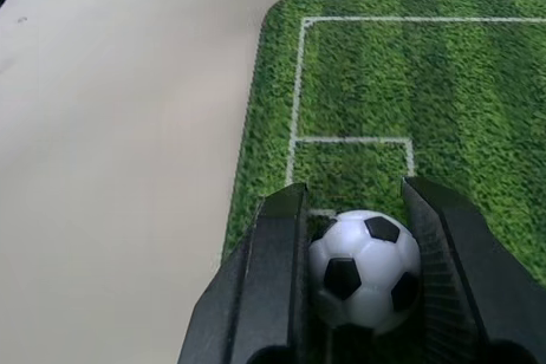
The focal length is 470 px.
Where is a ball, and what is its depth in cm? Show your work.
Position in the image: (366, 253)
Edge pixels: (364, 210), (364, 326)
Apparent span = 326 - 210 = 116 px
Real span ≈ 2.1 cm
Distance = focal length * real span / apparent span = 470 * 2.1 / 116 = 8.5 cm
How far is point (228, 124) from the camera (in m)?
0.13
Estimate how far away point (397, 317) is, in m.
0.08
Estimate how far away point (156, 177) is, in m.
0.12
